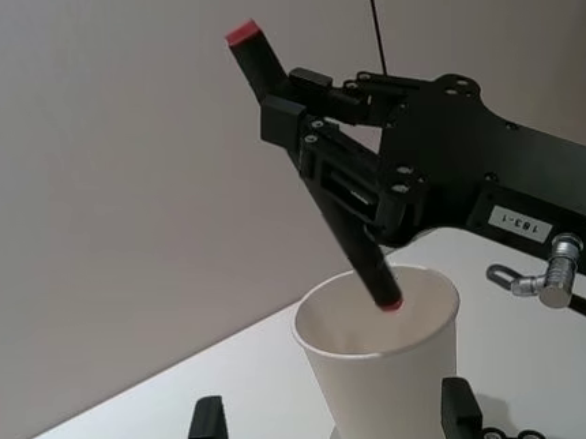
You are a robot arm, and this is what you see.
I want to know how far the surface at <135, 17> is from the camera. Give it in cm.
39.0
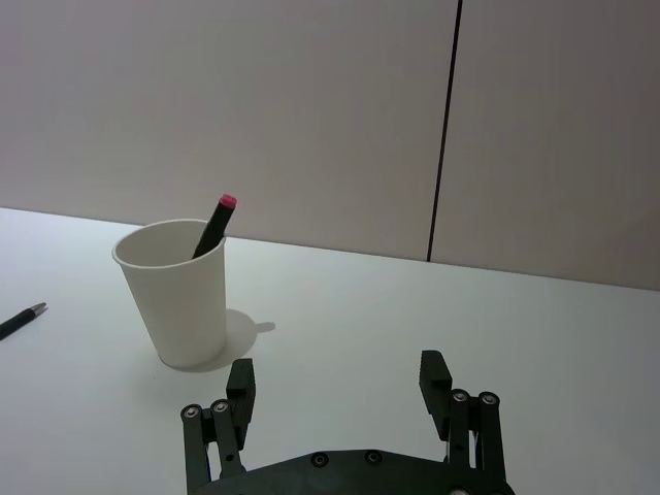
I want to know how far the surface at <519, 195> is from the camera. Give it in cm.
43.7
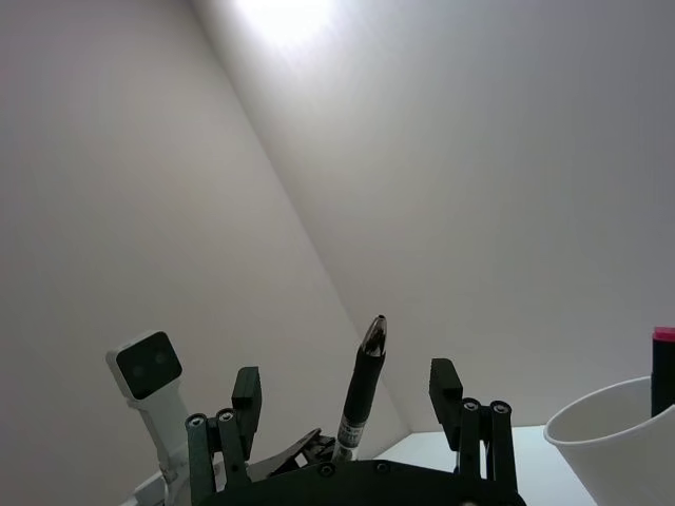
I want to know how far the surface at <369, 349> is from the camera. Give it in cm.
16.8
